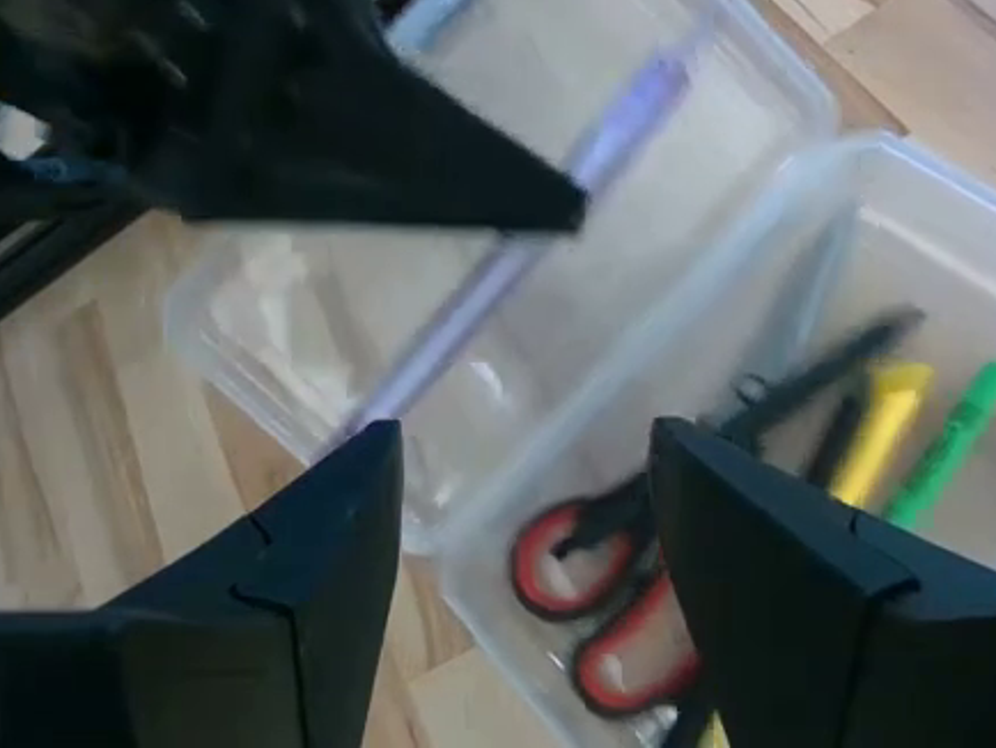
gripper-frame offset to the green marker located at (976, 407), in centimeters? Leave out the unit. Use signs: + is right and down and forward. (15.0, 4.8, 11.6)
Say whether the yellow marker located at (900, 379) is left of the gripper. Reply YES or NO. NO
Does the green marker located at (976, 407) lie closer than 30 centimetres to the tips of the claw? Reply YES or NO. YES
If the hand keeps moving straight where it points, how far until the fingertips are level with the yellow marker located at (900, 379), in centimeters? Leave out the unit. 12.5
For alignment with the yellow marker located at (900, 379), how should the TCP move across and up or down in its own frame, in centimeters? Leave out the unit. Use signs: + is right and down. (12.9, 4.3)
